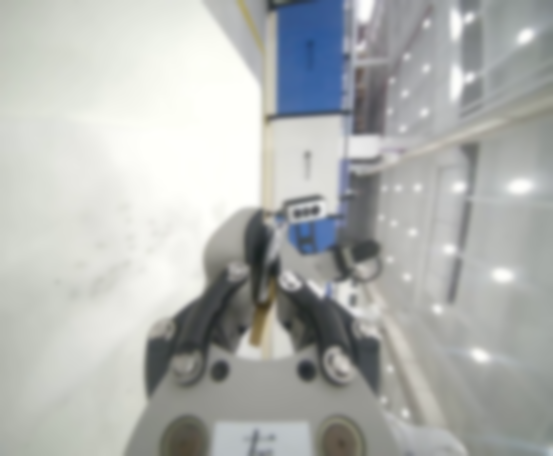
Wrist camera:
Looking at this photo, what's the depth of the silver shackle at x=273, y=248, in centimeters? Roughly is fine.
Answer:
11 cm
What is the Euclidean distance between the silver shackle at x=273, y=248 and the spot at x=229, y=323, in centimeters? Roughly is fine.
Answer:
4 cm
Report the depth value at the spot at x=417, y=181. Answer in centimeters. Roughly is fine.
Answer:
494 cm
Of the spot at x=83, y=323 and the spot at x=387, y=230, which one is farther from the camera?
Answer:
the spot at x=387, y=230
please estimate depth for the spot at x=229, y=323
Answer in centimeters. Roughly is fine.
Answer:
9 cm
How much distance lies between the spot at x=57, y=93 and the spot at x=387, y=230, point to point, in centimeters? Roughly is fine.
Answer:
696 cm
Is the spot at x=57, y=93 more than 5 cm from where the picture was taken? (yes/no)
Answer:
yes
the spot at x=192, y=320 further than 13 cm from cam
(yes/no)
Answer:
no
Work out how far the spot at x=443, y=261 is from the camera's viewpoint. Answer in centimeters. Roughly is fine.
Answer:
416 cm
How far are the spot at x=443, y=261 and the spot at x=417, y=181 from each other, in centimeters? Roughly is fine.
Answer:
199 cm
